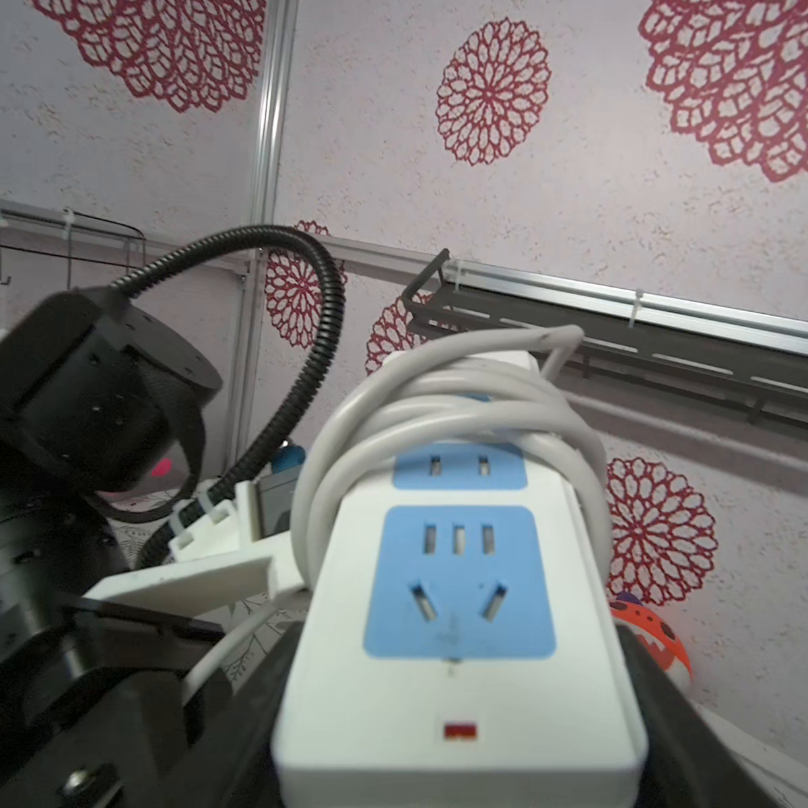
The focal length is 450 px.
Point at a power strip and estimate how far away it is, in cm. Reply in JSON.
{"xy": [462, 697], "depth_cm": 6.7}
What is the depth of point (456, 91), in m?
0.639
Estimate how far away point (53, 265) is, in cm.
60.0
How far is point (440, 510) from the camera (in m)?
0.094
